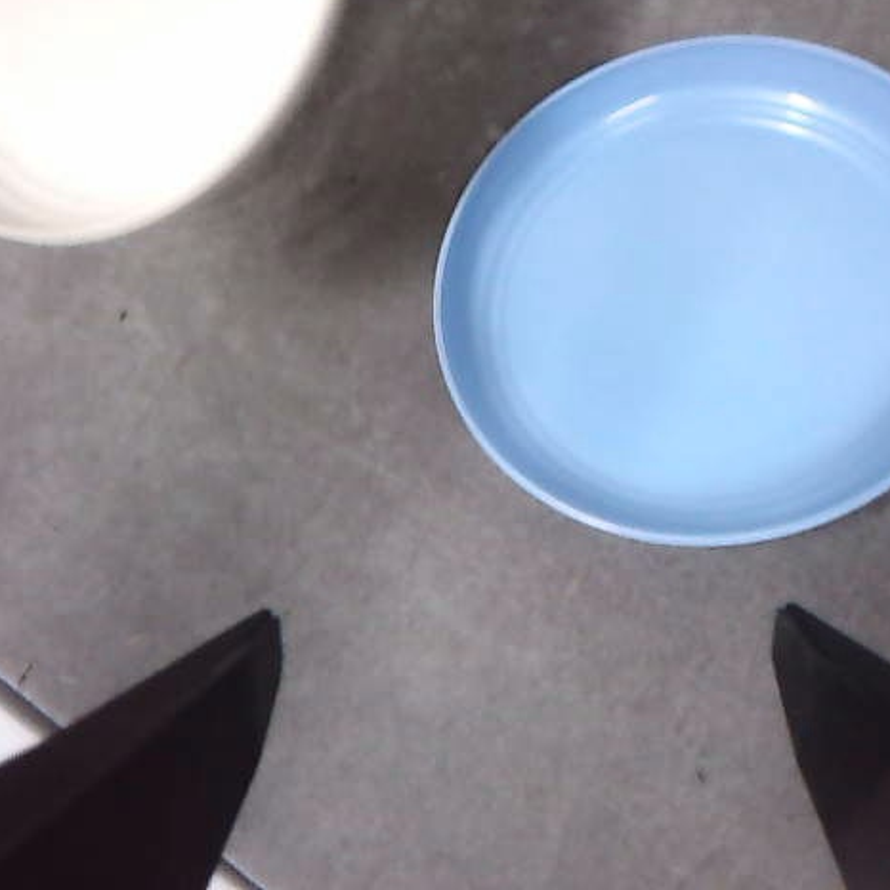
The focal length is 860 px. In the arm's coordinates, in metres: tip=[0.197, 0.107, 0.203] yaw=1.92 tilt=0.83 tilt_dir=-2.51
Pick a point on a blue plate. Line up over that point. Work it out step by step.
Blue plate: pixel (726, 289)
Spot straight below the gripper: (681, 736)
Error right in the image ~ 0.029 m
Error up in the image ~ 0.158 m
Image right, in the arm's axes = (cos(yaw), sin(yaw)) = (cos(1.92), sin(1.92)) = (-0.342, 0.940)
Image up, in the arm's axes = (-sin(yaw), cos(yaw)) = (-0.940, -0.342)
Move = error right * image right + error up * image up = 0.029 * (-0.342, 0.940) + 0.158 * (-0.940, -0.342) = (-0.158, -0.027) m
Target = tip + move = (0.197, 0.107) + (-0.158, -0.027) = (0.039, 0.080) m
Distance to move = sqrt((-0.158)**2 + (-0.027)**2) = 0.160 m
Lined up already (within 0.02 m)? 0.160 >= 0.02, so no
